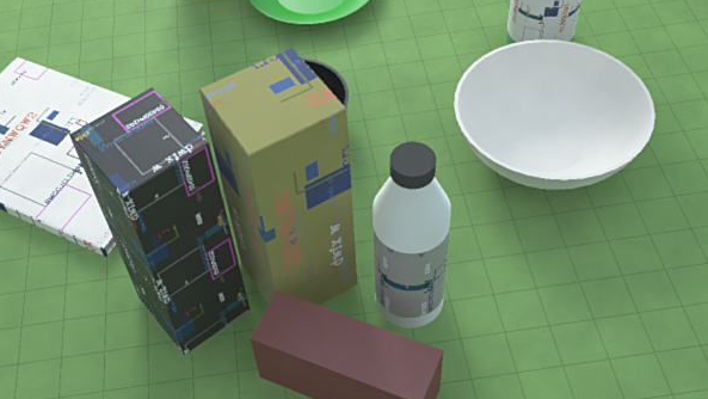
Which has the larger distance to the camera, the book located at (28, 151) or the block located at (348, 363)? the book
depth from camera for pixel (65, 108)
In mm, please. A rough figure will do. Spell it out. eight hundred thirty-six millimetres
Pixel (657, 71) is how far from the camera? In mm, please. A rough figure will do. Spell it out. eight hundred fifty-one millimetres
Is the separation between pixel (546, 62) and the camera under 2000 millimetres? yes
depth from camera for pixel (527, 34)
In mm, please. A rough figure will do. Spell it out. eight hundred forty-five millimetres
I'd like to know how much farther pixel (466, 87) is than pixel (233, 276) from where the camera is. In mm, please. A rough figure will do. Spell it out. one hundred thirty millimetres
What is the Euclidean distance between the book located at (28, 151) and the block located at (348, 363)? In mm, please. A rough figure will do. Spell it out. three hundred ninety-six millimetres
